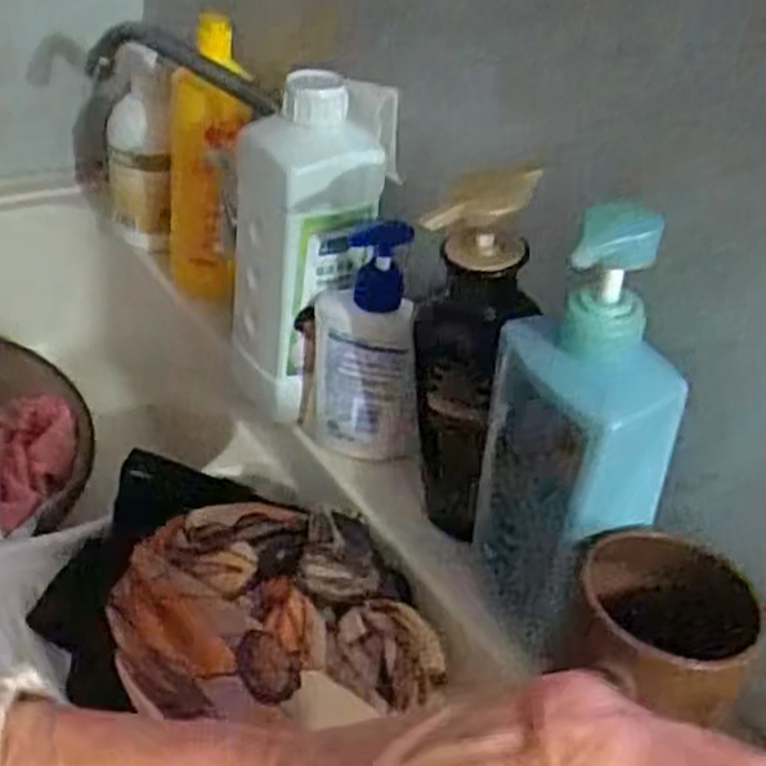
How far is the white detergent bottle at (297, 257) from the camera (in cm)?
66.6
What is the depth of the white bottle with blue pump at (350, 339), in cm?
63.7
